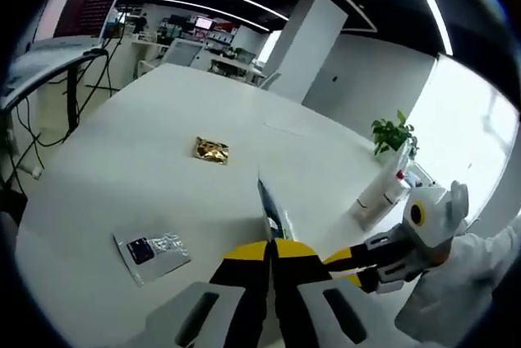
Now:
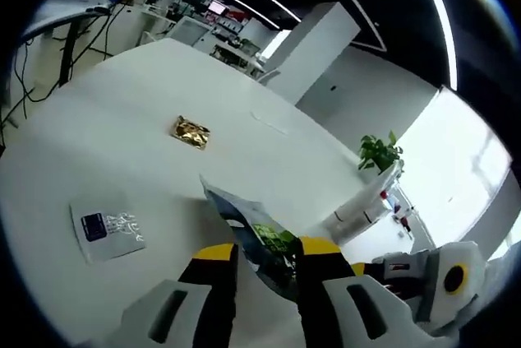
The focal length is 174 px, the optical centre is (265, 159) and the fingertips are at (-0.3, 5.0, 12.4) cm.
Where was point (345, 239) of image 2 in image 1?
[372, 224]
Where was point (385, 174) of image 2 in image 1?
[398, 155]
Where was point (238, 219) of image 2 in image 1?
[274, 219]
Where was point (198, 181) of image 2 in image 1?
[228, 194]
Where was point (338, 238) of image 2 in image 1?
[365, 223]
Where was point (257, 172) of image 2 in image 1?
[279, 176]
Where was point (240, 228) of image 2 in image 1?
[275, 229]
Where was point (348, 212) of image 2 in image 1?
[369, 198]
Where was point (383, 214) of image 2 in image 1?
[402, 193]
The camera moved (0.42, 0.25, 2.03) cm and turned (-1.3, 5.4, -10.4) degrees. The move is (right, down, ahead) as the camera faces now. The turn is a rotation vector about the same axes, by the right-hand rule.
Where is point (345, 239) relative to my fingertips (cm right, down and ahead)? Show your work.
In image 1: (372, 224)
Lens distortion: too large to triangulate
Depth by eye ~ 28.3 cm
Right of the camera ~ 15.4 cm
Down from the camera ~ 15.4 cm
Offset = (right, down, depth) - fingertips = (15.4, 15.4, 28.3) - (-0.3, 5.0, 12.4) = (15.7, 10.4, 15.9) cm
Between the fingers? no
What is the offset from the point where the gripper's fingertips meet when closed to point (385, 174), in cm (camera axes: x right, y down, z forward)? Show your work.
In image 1: (398, 155)
Lens distortion: too large to triangulate
Depth by eye ~ 24.3 cm
Right of the camera ~ 20.4 cm
Down from the camera ~ 2.6 cm
Offset = (right, down, depth) - fingertips = (20.4, 2.6, 24.3) - (-0.3, 5.0, 12.4) = (20.7, -2.4, 11.9) cm
Between the fingers? no
